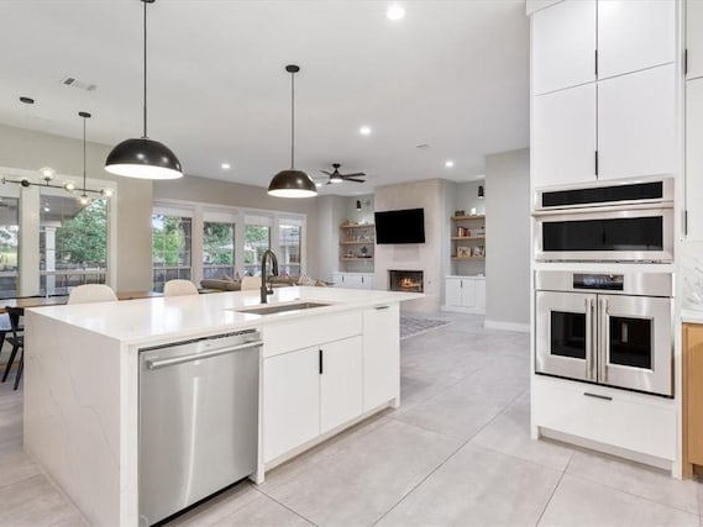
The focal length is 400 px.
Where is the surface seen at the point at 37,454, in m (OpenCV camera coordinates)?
(-1.86, 1.14, 2.43)

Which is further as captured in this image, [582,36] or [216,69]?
[216,69]

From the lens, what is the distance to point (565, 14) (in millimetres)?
2495

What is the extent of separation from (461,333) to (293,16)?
4.96 metres

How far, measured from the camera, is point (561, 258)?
255cm

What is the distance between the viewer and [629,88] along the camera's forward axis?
226 centimetres

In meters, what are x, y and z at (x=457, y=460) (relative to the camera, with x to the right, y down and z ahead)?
(0.64, 1.19, 2.37)

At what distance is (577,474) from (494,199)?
5.00 meters

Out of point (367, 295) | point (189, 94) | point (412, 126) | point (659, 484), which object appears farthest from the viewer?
point (412, 126)

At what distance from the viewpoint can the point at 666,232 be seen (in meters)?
2.18

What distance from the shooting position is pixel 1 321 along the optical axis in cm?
494

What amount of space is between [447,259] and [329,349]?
21.7ft

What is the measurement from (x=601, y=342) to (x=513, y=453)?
88cm

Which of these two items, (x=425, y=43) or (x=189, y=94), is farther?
(x=189, y=94)

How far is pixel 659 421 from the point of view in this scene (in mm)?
2185

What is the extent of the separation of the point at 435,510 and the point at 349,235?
31.1 ft

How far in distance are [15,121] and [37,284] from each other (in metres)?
2.12

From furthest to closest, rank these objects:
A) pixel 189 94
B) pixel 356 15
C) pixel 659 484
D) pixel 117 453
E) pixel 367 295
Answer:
pixel 189 94, pixel 367 295, pixel 356 15, pixel 659 484, pixel 117 453

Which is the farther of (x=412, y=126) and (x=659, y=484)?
(x=412, y=126)

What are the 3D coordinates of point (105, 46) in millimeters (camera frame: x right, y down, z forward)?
(-1951, -1731, 3236)

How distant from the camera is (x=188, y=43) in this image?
3.19 metres

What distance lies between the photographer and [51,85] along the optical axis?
13.2 feet

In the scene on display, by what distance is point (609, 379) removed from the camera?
234cm
